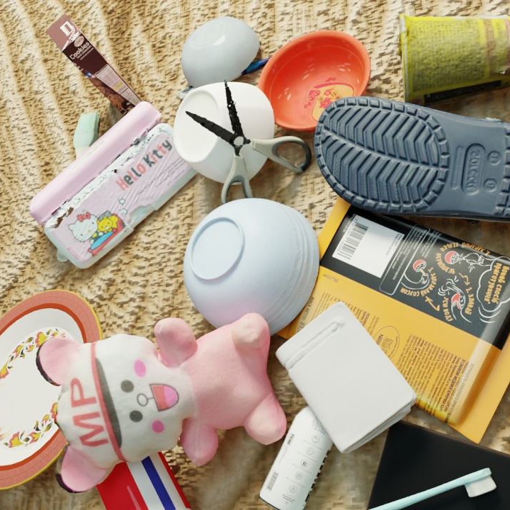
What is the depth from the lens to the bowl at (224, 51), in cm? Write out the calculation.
Opposite edges: (181, 49), (259, 49)
True size parallel to the image plane ≈ 9.6 cm
Apparent size = 259 − 181 = 78 px
Focal length ≈ 650 px
Distance = focal length × true size / apparent size = 650 × 9.6 / 78 = 80.0 cm
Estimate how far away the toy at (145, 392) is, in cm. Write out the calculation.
Opposite edges: (55, 419), (270, 380)
True size parallel to the image plane ≈ 19.9 cm
Apparent size = √((270 − 55)² + (419 − 380)²) = 219 px
Distance = focal length × true size / apparent size = 650 × 19.9 / 219 = 59.1 cm
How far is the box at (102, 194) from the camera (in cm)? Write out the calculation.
Opposite edges: (45, 234), (169, 125)
True size parallel to the image plane ≈ 20.5 cm
Apparent size = √((169 − 45)² + (234 − 125)²) = 165 px
Distance = focal length × true size / apparent size = 650 × 20.5 / 165 = 80.8 cm
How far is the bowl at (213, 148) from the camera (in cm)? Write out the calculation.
Opposite edges: (173, 132), (275, 132)
True size parallel to the image plane ≈ 11.4 cm
Apparent size = 275 − 173 = 102 px
Distance = focal length × true size / apparent size = 650 × 11.4 / 102 = 72.6 cm
